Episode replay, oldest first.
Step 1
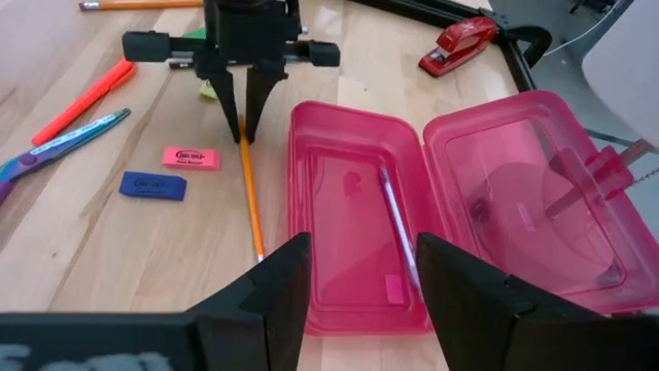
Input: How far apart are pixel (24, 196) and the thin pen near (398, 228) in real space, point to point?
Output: Approx. 31.1cm.
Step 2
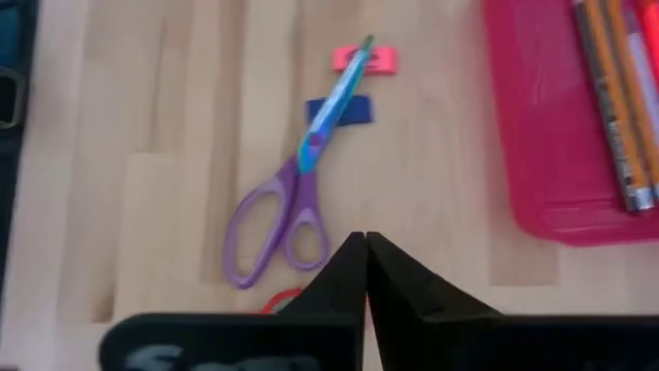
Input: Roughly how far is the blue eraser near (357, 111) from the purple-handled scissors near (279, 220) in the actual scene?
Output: Approx. 10.2cm.
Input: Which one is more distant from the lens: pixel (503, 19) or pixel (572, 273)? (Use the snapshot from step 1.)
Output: Pixel (503, 19).
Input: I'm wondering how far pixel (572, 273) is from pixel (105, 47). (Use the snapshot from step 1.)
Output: Approx. 50.8cm.
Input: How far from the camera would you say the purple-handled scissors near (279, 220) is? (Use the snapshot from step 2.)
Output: Approx. 25.0cm.
